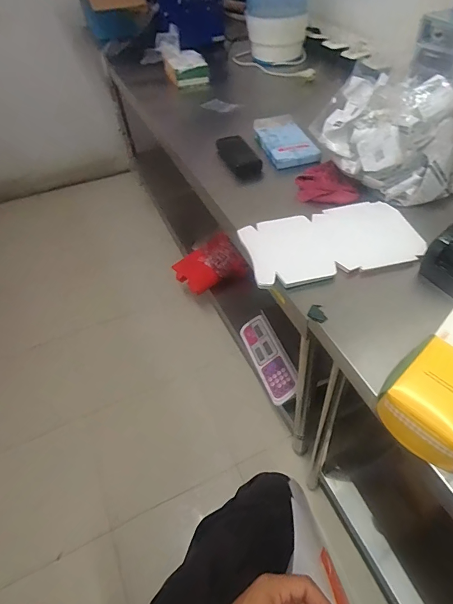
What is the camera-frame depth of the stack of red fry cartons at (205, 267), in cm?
157.5
